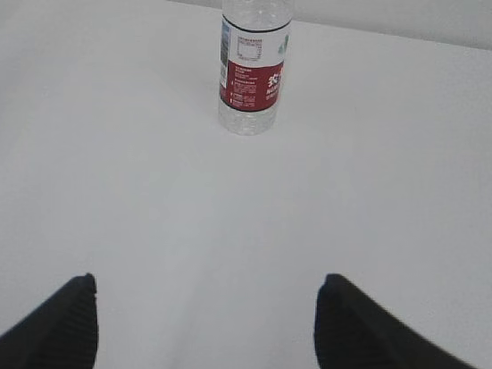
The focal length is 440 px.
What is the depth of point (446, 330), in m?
0.337
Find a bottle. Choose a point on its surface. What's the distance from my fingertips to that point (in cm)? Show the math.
Where the fingertips would meet: at (204, 290), depth: about 12.1 cm
Bottle: at (253, 67), depth: about 40.8 cm
Ahead = object depth - fingertip depth = 40.8 - 12.1 = 28.7 cm
Right of the fingertips: about 4.3 cm
Down from the fingertips: about -14.7 cm
Straight-line distance = sqrt(ahead^2 + right^2 + down^2) = sqrt(28.7^2 + 4.3^2 + (-14.7)^2) = 32.5 cm
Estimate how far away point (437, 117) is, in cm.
49.0
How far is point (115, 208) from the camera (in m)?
0.408
